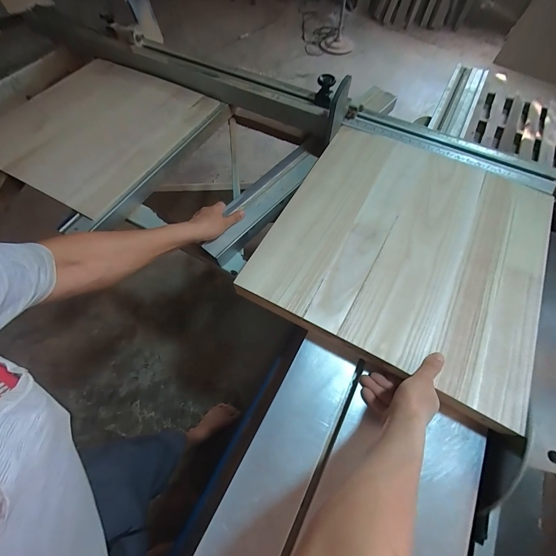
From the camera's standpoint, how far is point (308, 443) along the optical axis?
45.5 cm

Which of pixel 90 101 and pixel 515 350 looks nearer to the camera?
pixel 515 350

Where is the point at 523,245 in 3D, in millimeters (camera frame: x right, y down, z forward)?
(520, -69, 537)

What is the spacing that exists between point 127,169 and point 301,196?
0.76m

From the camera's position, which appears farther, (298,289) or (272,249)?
(272,249)

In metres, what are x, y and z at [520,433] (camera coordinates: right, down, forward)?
(0.382, 0.244, 0.404)

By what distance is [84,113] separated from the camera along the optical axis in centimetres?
98.2

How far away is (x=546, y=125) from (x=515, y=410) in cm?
249.7

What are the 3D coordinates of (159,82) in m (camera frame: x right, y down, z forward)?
(-0.457, -0.757, 1.003)

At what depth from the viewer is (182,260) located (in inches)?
58.77

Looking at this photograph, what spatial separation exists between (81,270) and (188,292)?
3.659ft

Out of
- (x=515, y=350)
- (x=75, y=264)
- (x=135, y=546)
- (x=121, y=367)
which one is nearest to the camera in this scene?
(x=75, y=264)

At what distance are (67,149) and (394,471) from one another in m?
1.30

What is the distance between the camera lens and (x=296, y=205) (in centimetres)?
63.1

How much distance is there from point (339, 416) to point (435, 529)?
0.20 metres

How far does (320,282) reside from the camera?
0.52m

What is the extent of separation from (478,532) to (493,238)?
0.52 m

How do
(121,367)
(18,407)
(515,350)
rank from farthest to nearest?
(121,367) → (515,350) → (18,407)

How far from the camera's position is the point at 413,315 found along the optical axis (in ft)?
1.57

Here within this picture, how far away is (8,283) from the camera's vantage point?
29.5 cm

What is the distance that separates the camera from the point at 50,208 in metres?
0.69

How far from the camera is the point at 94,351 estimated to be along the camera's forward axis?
1.36 m

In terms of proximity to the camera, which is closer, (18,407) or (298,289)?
(18,407)
